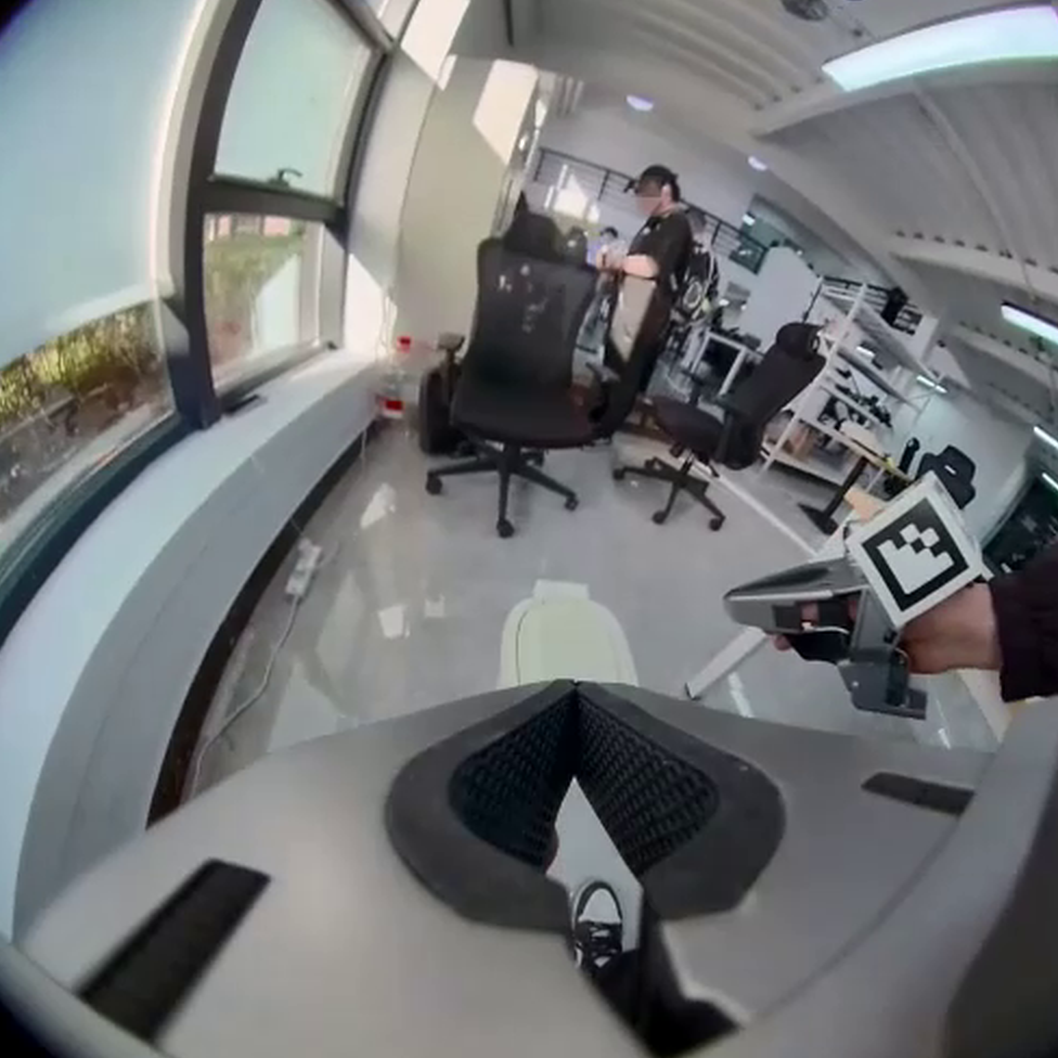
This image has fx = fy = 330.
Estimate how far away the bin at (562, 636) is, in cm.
58.2
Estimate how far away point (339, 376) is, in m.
1.096
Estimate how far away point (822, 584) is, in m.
0.202
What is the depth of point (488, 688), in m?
0.797
